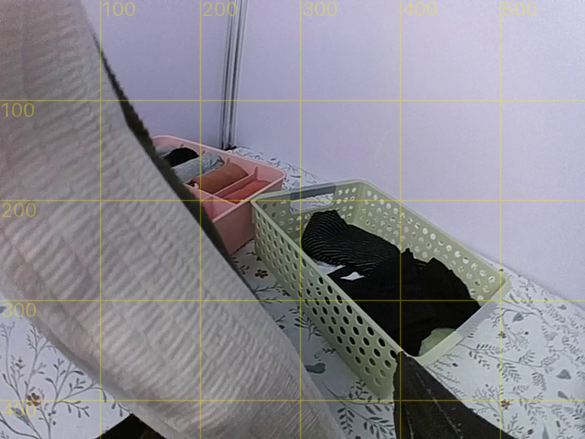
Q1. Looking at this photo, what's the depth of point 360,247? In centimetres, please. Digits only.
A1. 41.2

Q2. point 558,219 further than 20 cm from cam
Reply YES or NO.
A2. YES

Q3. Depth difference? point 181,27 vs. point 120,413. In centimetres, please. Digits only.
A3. 38.8

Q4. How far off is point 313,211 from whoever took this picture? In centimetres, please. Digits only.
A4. 46.7

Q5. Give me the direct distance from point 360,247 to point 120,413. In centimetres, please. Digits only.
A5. 34.4

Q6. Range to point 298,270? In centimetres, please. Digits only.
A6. 33.4

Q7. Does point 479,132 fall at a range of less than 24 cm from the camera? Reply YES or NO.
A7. NO

